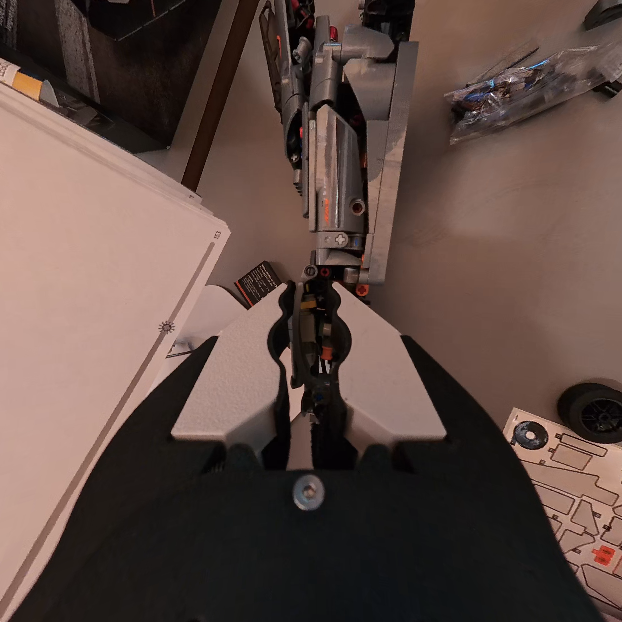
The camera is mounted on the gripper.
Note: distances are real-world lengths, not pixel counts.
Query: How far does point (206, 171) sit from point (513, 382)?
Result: about 0.349 m
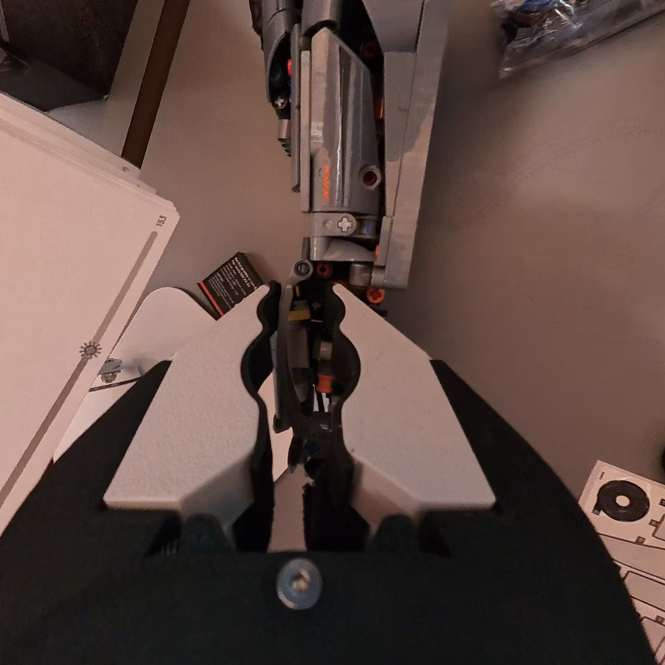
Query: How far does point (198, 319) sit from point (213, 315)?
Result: about 0.012 m
